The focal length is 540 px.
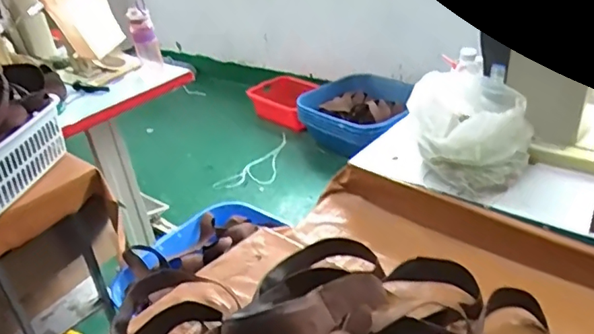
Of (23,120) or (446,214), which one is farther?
(23,120)

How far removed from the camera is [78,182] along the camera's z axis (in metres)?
1.32

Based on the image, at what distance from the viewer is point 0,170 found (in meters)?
1.15

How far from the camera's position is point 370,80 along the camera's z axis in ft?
8.20

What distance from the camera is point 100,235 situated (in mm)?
1725

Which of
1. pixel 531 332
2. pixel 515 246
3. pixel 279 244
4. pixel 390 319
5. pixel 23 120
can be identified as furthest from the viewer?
pixel 23 120

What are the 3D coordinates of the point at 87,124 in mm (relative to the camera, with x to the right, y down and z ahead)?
(-605, -121, 1551)

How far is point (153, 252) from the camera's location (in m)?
1.59

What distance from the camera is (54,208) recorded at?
1307 mm

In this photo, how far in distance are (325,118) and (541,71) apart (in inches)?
58.57

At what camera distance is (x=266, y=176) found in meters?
2.44

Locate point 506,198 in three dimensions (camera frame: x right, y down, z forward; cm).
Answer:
(37.9, 5.7, 97.4)

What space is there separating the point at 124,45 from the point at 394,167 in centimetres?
105.3

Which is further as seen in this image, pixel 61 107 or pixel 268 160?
pixel 268 160

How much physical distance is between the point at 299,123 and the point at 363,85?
383 mm

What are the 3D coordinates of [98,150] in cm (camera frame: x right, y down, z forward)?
(-60.9, -5.1, 165.3)

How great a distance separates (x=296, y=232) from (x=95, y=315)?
0.84 meters

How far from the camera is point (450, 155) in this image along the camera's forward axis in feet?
3.25

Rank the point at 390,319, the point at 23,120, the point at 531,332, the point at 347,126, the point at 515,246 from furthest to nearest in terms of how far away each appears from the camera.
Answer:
the point at 347,126, the point at 23,120, the point at 515,246, the point at 531,332, the point at 390,319

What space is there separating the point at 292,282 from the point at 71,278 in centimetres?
111.2

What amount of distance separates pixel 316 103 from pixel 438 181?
1.51 m

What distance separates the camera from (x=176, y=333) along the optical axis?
2.808ft

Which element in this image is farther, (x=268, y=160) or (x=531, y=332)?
(x=268, y=160)
